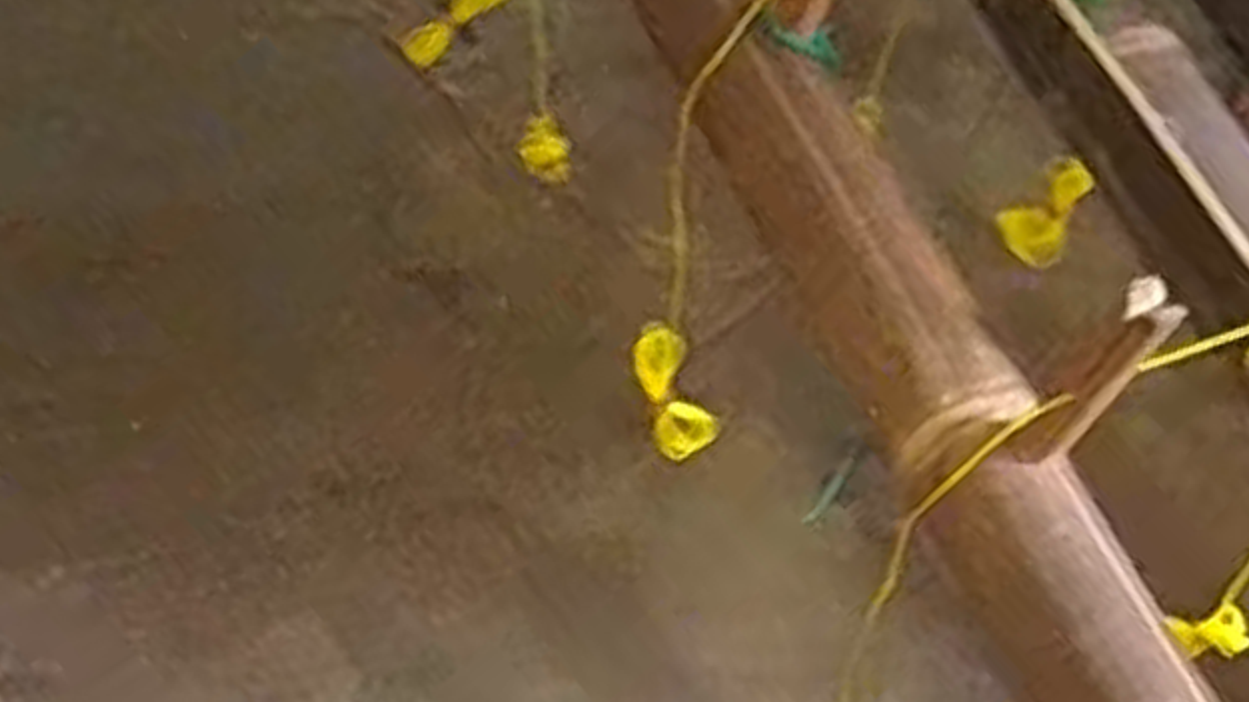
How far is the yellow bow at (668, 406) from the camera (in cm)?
77.5
